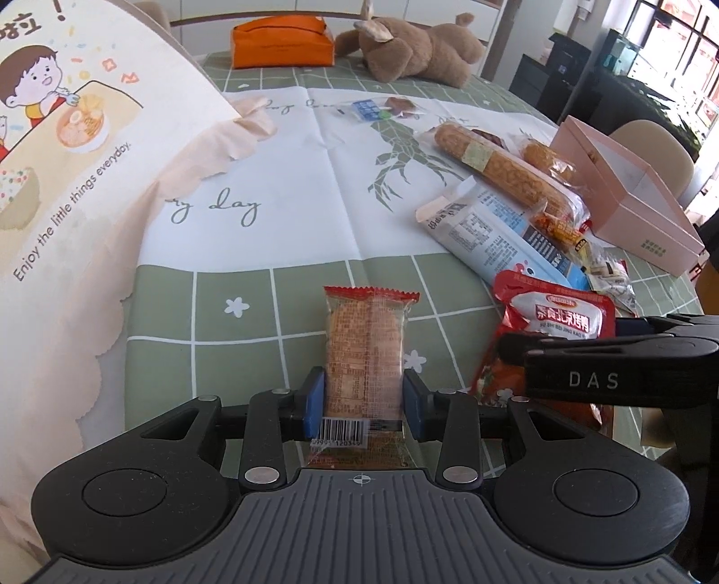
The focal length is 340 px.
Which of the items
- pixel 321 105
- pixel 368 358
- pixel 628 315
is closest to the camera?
pixel 368 358

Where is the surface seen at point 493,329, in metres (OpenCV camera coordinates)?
(0.087, 0.021, 0.205)

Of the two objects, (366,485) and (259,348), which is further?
(259,348)

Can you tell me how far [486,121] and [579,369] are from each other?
1.376 ft

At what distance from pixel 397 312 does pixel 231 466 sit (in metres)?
0.105

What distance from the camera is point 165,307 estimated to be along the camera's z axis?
6.47 inches

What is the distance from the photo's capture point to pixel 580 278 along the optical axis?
0.779ft

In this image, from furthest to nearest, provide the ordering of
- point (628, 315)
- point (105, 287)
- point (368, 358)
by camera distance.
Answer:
point (628, 315), point (105, 287), point (368, 358)

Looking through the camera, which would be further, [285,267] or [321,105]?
[321,105]

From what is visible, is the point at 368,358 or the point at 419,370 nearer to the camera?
the point at 368,358

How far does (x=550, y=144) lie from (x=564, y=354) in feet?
1.398

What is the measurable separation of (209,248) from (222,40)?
3.877 ft

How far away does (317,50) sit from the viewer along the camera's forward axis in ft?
1.306

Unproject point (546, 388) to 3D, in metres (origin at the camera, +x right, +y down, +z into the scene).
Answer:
(0.083, 0.041, 0.128)

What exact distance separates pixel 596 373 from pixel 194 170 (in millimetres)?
288

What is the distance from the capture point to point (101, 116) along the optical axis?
0.149 metres

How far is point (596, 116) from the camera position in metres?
1.704

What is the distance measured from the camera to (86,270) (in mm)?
150

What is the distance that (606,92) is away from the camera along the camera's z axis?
4.902 feet

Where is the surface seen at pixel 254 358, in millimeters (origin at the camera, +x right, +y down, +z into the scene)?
(-54, 32, 167)

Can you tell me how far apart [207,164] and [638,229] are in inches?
17.28

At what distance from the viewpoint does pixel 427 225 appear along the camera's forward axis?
0.234m

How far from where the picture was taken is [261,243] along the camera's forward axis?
21.2cm
